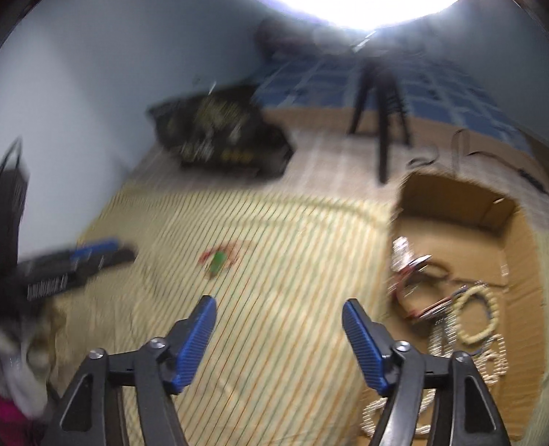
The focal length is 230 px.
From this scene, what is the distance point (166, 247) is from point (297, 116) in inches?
14.07

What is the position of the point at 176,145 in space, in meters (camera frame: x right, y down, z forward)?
(-0.175, -0.142, 0.364)

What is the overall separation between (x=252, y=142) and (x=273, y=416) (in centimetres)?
31.8

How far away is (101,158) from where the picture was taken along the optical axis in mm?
399

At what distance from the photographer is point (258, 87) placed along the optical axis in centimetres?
67.0

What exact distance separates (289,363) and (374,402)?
88 millimetres

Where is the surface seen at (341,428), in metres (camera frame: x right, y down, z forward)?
(0.059, 0.176, 0.128)

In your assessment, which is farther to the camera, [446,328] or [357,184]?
[357,184]

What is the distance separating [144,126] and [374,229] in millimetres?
586

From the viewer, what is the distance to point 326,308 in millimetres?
202

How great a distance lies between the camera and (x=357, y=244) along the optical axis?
233mm

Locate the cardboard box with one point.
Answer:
(516, 219)

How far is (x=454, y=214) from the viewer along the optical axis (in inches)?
8.07

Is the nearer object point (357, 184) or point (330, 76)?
point (357, 184)

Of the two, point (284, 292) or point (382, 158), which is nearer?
point (284, 292)

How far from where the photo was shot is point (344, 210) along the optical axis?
0.26 metres

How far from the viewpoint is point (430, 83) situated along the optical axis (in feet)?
1.71

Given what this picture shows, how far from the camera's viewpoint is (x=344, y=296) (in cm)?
20.5
